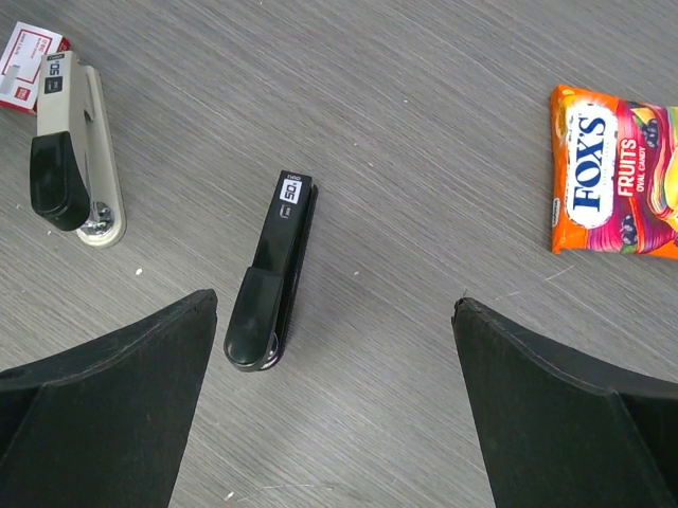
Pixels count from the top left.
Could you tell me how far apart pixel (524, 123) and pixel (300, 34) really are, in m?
0.208 meters
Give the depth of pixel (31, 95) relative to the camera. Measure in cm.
33.3 centimeters
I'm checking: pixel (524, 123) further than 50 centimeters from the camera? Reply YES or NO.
NO
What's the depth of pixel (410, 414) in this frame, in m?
0.320 meters
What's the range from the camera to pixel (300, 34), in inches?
14.1 inches
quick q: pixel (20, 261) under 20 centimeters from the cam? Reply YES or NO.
NO
